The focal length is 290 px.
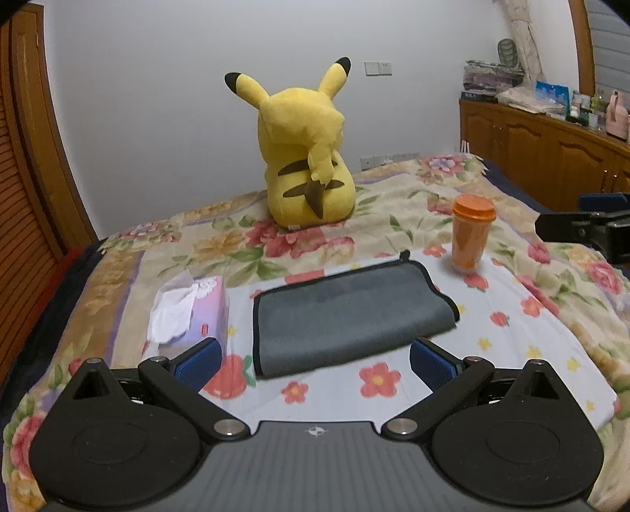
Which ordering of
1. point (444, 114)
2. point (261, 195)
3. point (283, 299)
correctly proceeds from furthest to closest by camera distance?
point (444, 114) → point (261, 195) → point (283, 299)

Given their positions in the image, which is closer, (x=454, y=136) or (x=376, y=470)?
(x=376, y=470)

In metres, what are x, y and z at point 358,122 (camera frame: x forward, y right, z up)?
(1.582, 0.244, 0.898)

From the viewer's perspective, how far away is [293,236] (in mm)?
708

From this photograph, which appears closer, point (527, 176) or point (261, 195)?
point (261, 195)

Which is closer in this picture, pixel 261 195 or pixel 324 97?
pixel 324 97

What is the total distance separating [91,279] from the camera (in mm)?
604

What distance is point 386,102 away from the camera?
152.9 cm

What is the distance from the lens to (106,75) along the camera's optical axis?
40.40 inches

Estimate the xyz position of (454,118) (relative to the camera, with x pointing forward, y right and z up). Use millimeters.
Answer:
(1644, 928, 1051)

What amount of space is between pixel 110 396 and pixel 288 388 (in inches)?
12.42

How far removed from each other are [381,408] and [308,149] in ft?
1.833

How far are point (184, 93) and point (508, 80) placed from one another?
6.205 feet

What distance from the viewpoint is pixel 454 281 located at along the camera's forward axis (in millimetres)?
486

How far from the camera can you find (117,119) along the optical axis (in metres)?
1.206

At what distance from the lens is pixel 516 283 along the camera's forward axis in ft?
1.488

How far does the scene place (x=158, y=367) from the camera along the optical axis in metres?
0.085

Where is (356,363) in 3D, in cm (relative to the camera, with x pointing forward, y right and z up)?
(37.7, 5.2, -12.1)

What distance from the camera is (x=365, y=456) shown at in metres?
0.050

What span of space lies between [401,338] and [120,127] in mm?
1769

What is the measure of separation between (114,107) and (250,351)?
1667 millimetres

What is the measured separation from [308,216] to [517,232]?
0.544 m

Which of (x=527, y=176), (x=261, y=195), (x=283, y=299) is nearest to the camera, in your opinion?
(x=283, y=299)
